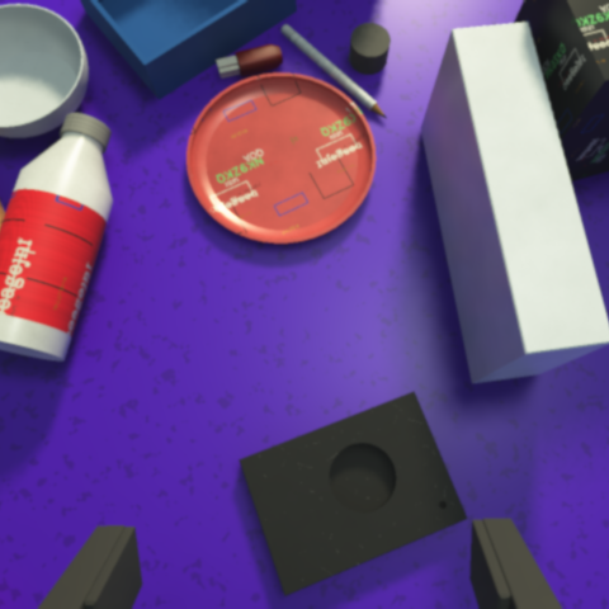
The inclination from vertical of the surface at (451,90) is 0°.
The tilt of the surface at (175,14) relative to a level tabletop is 0°.
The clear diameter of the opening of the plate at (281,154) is 0.130 m.
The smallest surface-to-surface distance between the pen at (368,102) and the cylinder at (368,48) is 0.011 m.
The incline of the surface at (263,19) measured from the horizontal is 90°.
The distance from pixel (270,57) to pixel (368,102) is 0.080 m.
